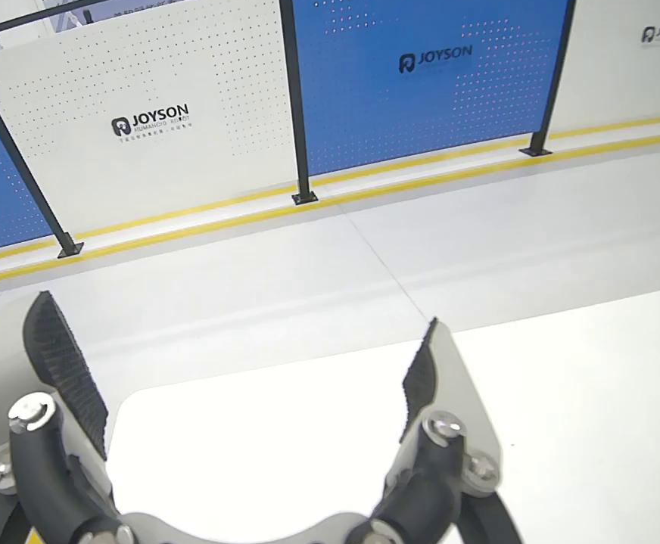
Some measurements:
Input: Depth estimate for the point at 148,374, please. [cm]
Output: 122.7
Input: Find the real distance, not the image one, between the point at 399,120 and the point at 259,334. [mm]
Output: 1453
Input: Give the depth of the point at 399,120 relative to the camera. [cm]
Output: 213.9
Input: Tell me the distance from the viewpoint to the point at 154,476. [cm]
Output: 33.8
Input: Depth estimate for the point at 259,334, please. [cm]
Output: 136.7
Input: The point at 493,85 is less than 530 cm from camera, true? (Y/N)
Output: Y
